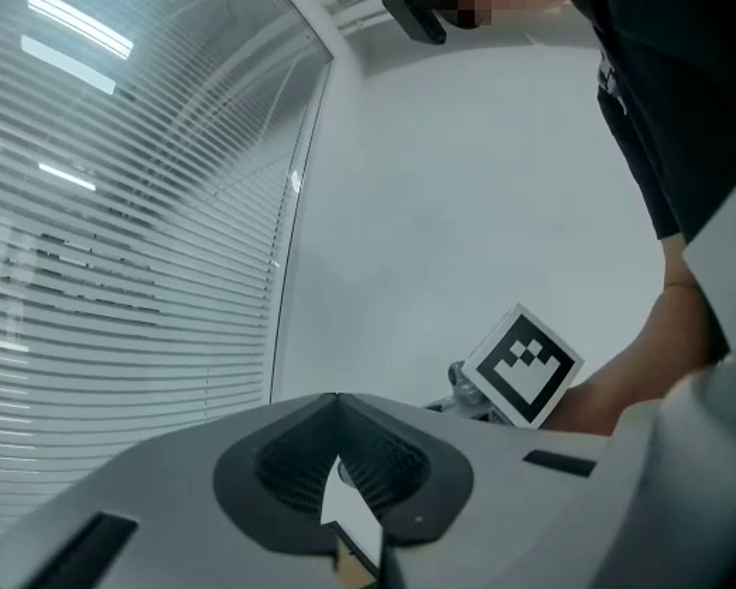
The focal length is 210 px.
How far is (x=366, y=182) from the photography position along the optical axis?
67.4 centimetres

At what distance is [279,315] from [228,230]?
24.4 centimetres

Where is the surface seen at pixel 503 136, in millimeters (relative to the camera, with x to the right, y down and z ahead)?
(494, -549, 589)

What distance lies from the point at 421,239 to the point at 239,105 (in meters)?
0.613

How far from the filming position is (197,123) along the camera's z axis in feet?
0.933

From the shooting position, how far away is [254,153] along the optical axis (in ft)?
1.440

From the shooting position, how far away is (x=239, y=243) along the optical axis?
1.396 ft

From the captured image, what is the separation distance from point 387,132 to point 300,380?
3.049ft

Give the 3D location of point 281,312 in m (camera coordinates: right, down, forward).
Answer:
(-0.224, 0.049, 0.525)

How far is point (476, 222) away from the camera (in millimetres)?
561

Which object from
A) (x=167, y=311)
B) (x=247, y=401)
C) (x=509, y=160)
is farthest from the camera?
(x=509, y=160)

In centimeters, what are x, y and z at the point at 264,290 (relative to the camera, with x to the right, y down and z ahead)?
(-26.0, -1.0, 49.9)

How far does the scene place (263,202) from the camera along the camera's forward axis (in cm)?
48.1

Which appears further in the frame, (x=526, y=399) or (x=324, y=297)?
(x=324, y=297)

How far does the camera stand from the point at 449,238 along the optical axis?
57.1cm

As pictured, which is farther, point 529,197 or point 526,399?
point 529,197

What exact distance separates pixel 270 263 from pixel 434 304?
0.438 meters

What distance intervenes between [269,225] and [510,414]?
58.2 cm

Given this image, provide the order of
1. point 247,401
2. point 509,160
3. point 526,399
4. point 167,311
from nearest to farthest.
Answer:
point 526,399, point 167,311, point 247,401, point 509,160

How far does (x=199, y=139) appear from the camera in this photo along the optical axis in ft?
0.986

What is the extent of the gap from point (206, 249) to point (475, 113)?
101.8 centimetres

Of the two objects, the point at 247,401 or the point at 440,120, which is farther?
the point at 440,120

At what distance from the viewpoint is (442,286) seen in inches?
21.65
